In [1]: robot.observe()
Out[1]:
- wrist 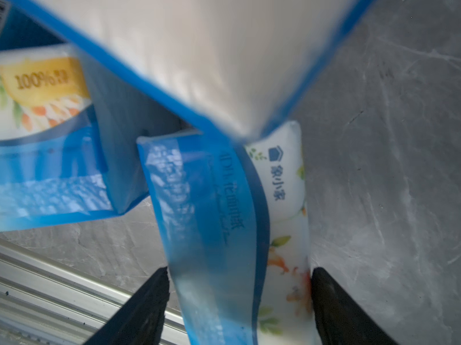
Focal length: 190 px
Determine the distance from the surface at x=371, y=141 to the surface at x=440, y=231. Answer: Around 4.2 inches.
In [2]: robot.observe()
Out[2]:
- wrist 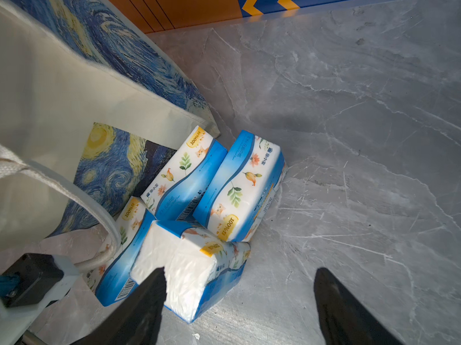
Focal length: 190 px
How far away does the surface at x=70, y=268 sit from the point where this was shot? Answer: Around 8.5 inches.
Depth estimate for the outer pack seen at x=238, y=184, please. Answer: Around 9.8 inches.
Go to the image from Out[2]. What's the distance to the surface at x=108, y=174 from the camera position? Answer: Around 10.8 inches.
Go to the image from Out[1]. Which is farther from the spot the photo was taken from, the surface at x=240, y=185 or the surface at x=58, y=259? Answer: The surface at x=58, y=259.
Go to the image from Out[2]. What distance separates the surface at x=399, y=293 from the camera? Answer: Around 9.2 inches.
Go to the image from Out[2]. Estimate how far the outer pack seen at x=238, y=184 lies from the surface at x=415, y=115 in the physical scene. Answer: Around 11.1 inches.
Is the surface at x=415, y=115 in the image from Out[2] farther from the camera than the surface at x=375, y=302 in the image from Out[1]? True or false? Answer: True.
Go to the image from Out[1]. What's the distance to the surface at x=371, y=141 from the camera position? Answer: Around 5.9 inches.
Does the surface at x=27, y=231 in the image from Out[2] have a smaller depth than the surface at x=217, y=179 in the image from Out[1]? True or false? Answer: False.
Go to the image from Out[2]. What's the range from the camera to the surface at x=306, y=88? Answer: Around 13.6 inches.
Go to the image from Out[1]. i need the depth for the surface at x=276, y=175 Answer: Around 2.7 inches.
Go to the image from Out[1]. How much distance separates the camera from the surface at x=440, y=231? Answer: Around 6.6 inches.
